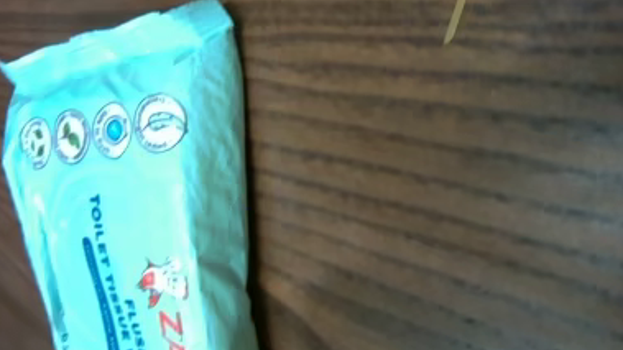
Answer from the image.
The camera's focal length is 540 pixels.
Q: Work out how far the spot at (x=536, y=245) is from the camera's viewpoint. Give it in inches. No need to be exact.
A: Around 4 inches.
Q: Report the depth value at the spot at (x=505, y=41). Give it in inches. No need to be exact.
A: Around 4 inches.
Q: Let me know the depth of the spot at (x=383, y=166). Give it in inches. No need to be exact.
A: Around 5 inches.
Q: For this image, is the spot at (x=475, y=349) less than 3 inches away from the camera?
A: No.
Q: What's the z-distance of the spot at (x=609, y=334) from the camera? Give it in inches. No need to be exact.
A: Around 4 inches.
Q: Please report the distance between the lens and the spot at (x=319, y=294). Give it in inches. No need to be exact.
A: Around 5 inches.
